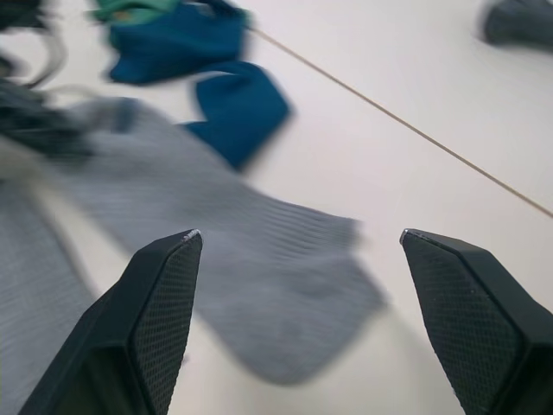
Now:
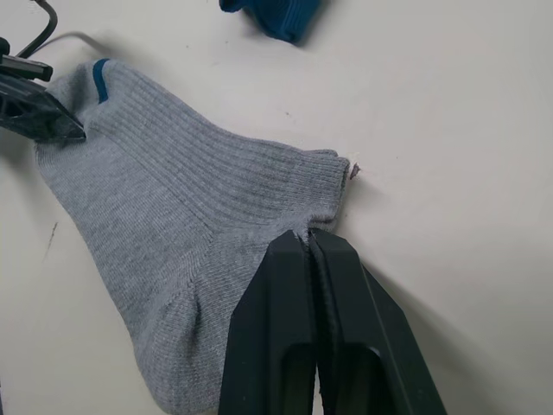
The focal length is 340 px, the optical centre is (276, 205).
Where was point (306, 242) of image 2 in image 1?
on the gripper
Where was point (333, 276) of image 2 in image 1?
on the gripper
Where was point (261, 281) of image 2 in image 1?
on the gripper
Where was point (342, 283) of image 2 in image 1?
on the gripper
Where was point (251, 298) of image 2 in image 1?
on the gripper
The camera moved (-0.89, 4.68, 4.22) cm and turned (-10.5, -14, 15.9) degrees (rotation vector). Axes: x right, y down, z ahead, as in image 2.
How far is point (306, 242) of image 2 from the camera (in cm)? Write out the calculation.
Same point in image 1: it moves with the camera, so can't triangulate
Depth: about 8.8 cm
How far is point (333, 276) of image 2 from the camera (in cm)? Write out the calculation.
Same point in image 1: it moves with the camera, so can't triangulate
Depth: about 7.0 cm
